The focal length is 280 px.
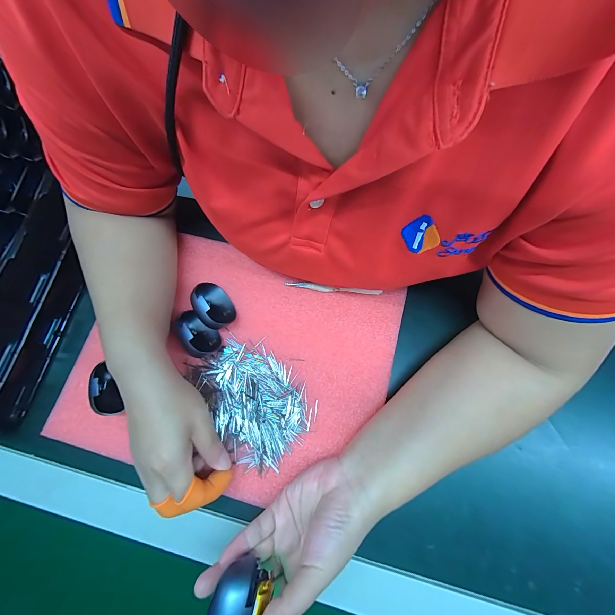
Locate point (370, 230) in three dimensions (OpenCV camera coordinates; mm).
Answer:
(47, -58, 209)

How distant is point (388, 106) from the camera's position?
0.155 m

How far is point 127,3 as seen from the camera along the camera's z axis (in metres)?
0.139

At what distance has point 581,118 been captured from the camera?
12.1cm

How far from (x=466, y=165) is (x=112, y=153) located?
25.7cm

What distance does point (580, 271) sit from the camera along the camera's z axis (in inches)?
6.67

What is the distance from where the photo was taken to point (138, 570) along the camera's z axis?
1.176 m

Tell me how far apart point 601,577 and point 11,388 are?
0.608 meters

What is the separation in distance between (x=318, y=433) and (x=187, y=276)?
24.0 centimetres

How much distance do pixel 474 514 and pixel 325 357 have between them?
20.6cm

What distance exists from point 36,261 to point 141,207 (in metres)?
0.138

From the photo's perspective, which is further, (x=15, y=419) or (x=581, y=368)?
(x=15, y=419)

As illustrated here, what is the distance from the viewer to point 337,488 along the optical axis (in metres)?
0.232

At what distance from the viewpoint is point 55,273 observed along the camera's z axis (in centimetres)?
32.0

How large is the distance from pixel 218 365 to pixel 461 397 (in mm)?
241

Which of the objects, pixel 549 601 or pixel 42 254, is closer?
pixel 549 601

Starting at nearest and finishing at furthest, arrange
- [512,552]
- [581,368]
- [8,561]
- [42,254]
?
[581,368]
[512,552]
[42,254]
[8,561]

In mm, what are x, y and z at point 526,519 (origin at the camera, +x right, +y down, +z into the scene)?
(212, 204, 268)

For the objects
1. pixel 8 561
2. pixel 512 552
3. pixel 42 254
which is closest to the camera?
pixel 512 552

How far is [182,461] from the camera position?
0.232 metres

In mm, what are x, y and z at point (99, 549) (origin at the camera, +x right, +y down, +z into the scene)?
(-859, 1000, 1149)

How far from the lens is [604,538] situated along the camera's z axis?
264mm

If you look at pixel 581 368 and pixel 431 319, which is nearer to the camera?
pixel 581 368
